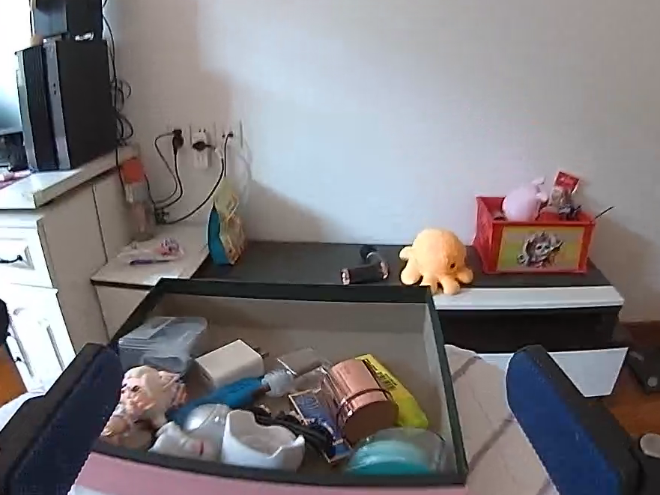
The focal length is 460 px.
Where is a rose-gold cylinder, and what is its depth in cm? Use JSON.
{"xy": [365, 399], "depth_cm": 30.7}
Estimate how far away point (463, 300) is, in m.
1.103
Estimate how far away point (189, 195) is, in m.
1.469
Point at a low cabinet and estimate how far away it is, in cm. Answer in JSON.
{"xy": [530, 305], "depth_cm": 105.9}
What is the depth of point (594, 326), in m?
1.077
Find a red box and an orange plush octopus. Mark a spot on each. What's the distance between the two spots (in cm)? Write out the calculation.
Red box: pixel (533, 234), depth ≈ 117.1 cm
Orange plush octopus: pixel (436, 260), depth ≈ 114.1 cm
Gap in the image plane ≈ 30.3 cm
Depth gap = 117.1 - 114.1 = 3.0 cm
Straight-line distance = √(gap in the image plane² + depth gap²) = √(30.3² + 3.0²) = 30.4 cm
